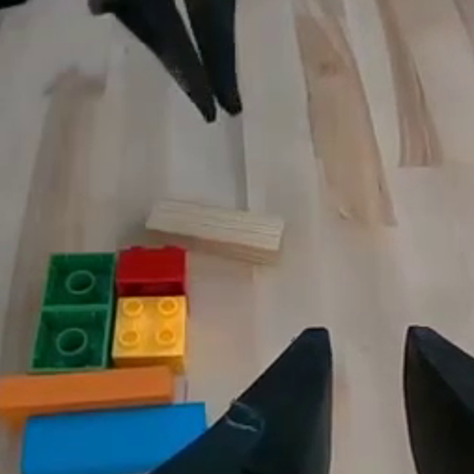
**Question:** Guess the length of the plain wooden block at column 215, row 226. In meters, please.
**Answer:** 0.075 m

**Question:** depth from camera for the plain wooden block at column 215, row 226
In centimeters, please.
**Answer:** 34.1 cm

